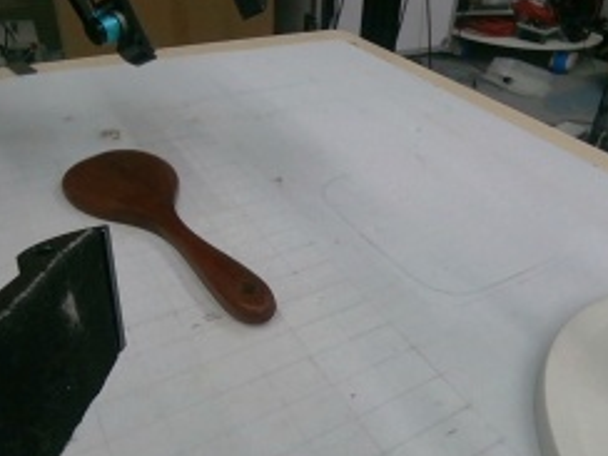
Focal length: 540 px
Query: How far apart, point to point, are the surface at (442, 377) and the surface at (190, 58)? A rough figure will do.
Result: 50 cm
Query: the surface at (442, 377) further than 10 cm from cam
Result: Yes
Query: Measure how much further back the surface at (462, 51) is relative to the surface at (352, 345). A rough figure will do.
Result: 249 cm
Query: Depth-wise, the surface at (190, 58) or the surface at (509, 419): which comes first?
Result: The surface at (509, 419)
Query: How far from the camera would you say the surface at (384, 13) is? A rough figure will do.
Result: 143 cm
Query: What depth does the camera see the surface at (559, 242) at? A rough figure will do.
Result: 34 cm
